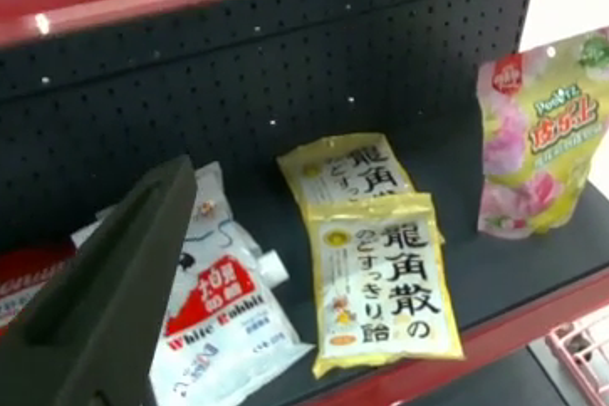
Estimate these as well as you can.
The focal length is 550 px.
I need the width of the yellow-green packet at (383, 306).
Somewhere near 0.122 metres.

